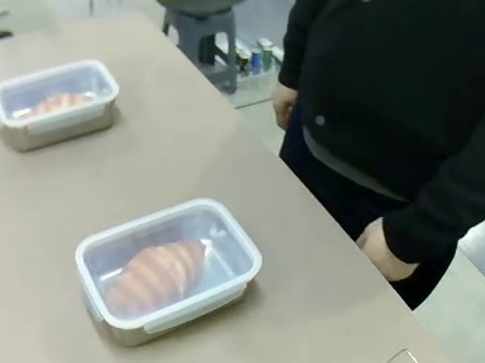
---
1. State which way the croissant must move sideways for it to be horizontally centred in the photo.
right
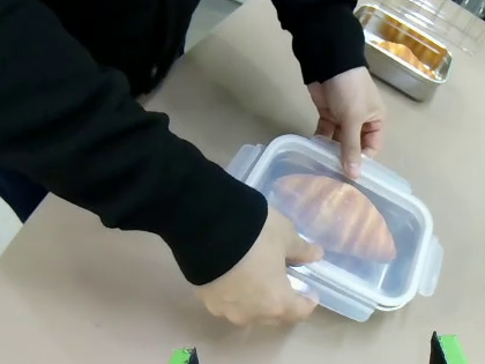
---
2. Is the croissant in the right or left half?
right
